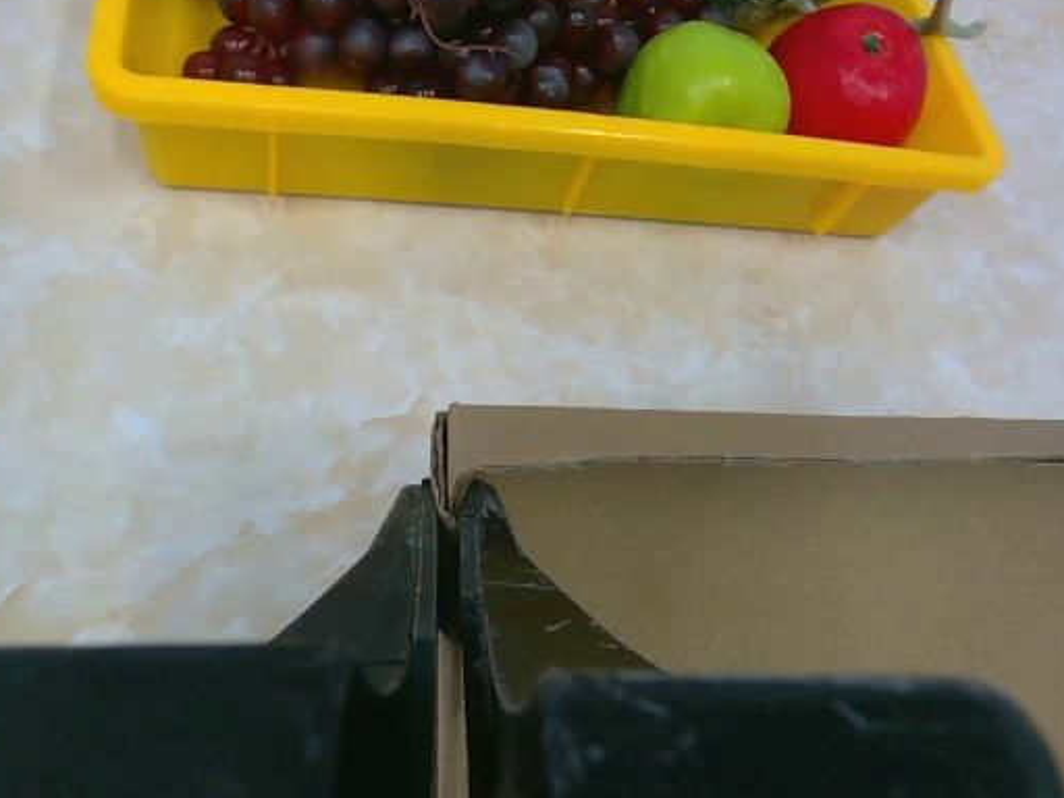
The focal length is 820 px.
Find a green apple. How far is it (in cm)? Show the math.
Location: (699, 73)
Endpoints: (632, 65), (787, 82)
Size in the image = √((787 - 632)² + (82 - 65)²) = 156 px
Real size ≈ 6.5 cm
Depth = focal length · real size / size in the image = 820 · 6.5 / 156 = 34.2 cm
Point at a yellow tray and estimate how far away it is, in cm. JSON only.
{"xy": [223, 136], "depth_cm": 29.6}
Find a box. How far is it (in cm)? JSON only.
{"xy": [736, 545], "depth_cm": 17.4}
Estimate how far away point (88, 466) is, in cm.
27.2
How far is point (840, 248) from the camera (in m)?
0.39
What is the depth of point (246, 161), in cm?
31.1
